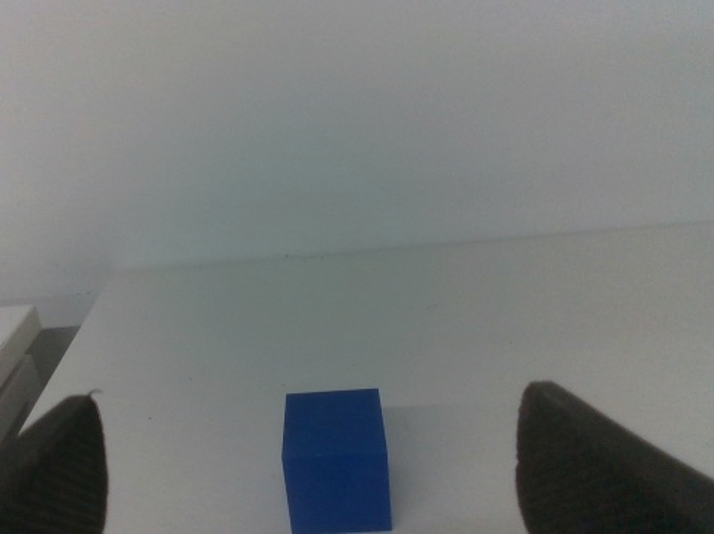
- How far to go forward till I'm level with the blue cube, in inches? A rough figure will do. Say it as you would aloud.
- Seven inches.
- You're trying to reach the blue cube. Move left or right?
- Right.
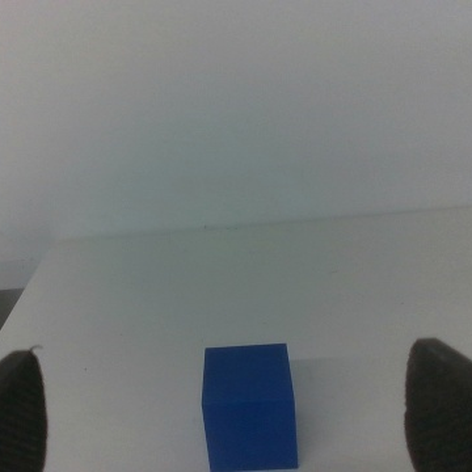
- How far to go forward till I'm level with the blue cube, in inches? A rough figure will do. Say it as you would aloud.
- Seven inches.
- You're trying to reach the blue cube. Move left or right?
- Right.
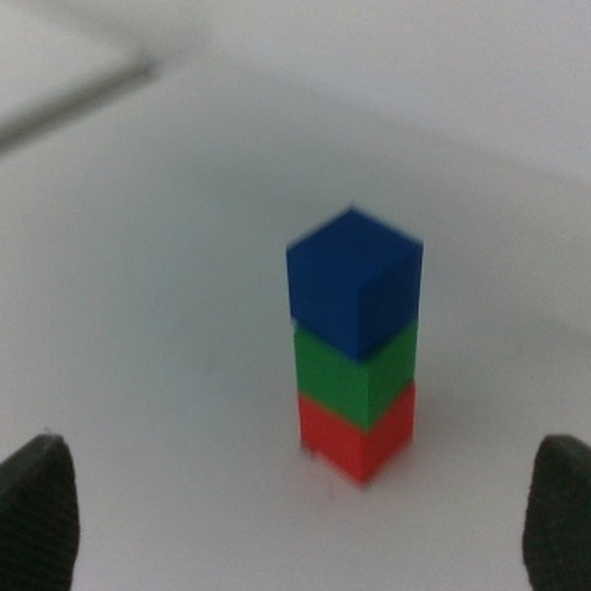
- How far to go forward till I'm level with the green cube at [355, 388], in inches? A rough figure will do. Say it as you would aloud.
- Ten inches.
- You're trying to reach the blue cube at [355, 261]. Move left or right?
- Right.
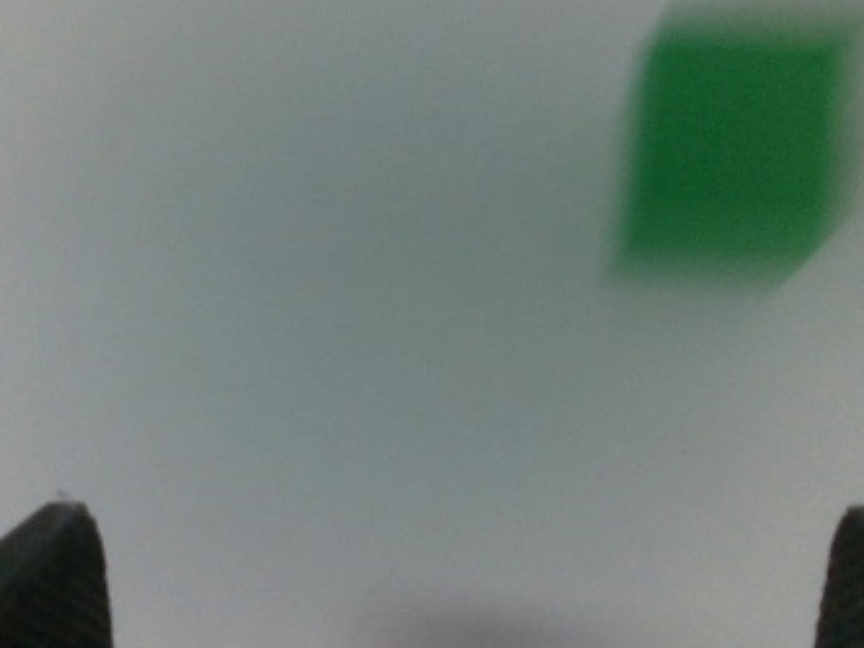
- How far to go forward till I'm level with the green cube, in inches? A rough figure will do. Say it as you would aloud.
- Seven inches.
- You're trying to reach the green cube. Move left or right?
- Right.
